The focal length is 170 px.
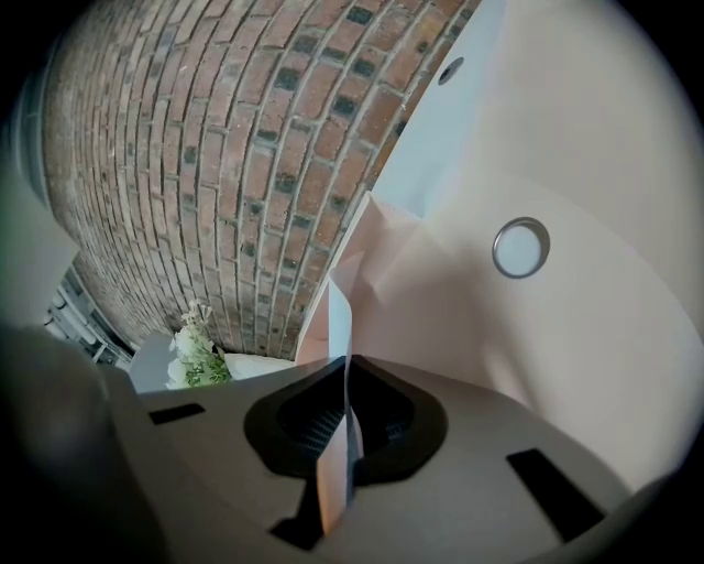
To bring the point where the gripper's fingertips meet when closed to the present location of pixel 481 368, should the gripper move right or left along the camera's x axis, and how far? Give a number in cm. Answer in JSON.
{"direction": "right", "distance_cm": 6.8}

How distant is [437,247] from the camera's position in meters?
0.113

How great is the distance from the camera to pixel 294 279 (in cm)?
46.0

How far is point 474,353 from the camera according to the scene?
6.8 centimetres

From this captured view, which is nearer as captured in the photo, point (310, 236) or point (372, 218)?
point (372, 218)

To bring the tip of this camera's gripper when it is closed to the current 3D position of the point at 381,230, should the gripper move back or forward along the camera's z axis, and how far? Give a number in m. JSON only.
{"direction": "forward", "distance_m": 0.027}

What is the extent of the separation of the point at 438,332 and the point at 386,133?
34.4cm

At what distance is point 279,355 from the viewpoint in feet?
2.521

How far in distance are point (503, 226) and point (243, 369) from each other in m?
0.445

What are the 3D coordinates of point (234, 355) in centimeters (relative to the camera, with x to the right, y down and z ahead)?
(-26.6, 17.8, 30.8)

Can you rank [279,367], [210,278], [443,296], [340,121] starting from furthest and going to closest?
[210,278], [279,367], [340,121], [443,296]

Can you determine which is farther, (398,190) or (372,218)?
(398,190)

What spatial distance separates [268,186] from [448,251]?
1.159ft

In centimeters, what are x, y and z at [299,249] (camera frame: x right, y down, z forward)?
(-13.3, -6.8, 40.2)

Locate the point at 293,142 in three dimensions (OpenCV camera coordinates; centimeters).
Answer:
(-11.2, -25.1, 25.2)

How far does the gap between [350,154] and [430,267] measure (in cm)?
28.5

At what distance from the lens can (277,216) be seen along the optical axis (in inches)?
13.50

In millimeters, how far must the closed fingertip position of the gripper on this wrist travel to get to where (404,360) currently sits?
46

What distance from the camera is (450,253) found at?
0.100 metres

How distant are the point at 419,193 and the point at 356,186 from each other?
20.4 cm

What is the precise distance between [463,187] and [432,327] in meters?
0.100

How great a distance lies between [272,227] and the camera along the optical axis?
35.8 cm

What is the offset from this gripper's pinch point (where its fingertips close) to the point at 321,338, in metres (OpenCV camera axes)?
(-0.029, 0.020, 0.079)

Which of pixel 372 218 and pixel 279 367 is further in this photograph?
pixel 279 367

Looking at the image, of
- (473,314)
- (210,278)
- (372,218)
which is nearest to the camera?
(473,314)

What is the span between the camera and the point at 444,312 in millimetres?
93

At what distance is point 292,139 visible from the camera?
0.248 meters
